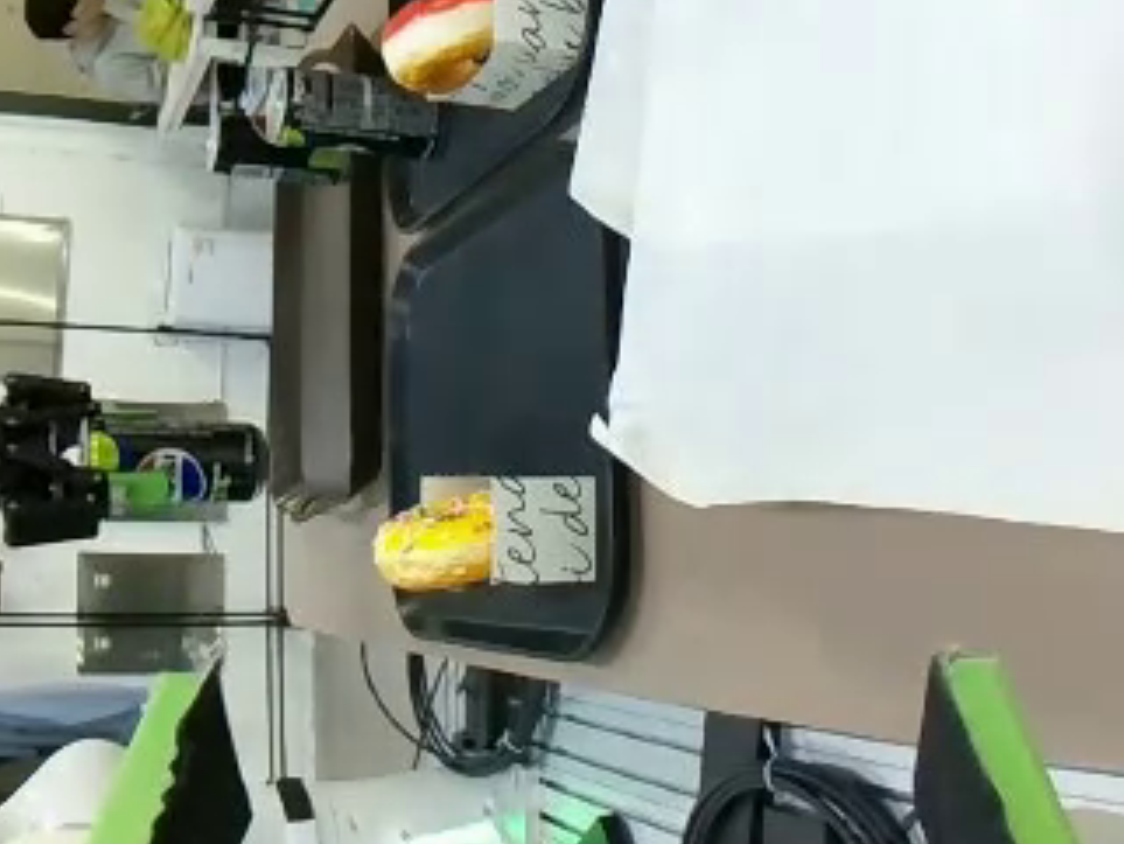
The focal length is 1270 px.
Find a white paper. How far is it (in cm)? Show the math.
Location: (544, 516)
Opposite edges: (542, 478), (542, 583)
Apparent size = 583 - 478 = 105 px
True size: about 5.1 cm
Depth = focal length * true size / apparent size = 1270 * 5.1 / 105 = 61.7 cm
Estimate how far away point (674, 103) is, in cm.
47.7
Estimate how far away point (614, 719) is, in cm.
91.3
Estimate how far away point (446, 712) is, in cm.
109.7
